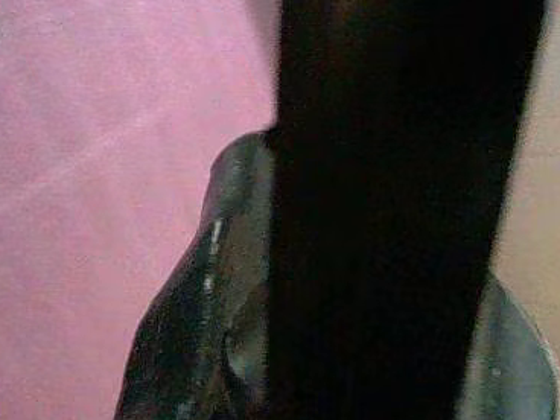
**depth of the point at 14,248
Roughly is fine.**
About 34cm

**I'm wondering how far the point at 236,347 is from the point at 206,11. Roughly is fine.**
About 45cm

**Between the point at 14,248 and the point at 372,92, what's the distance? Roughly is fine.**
About 32cm

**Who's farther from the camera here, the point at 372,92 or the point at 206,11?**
The point at 206,11

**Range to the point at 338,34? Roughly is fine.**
About 6cm

